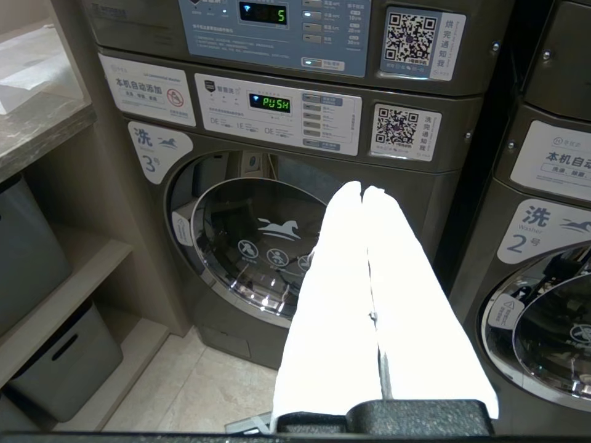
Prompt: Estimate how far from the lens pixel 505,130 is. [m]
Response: 0.60 meters.

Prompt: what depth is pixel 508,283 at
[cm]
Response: 74 centimeters.

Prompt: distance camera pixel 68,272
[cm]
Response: 104 centimeters.

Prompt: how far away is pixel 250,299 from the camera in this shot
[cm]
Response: 106 centimeters.

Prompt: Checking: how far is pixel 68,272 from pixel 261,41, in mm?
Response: 782 millimeters.

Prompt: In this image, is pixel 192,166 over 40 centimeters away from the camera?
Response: Yes.

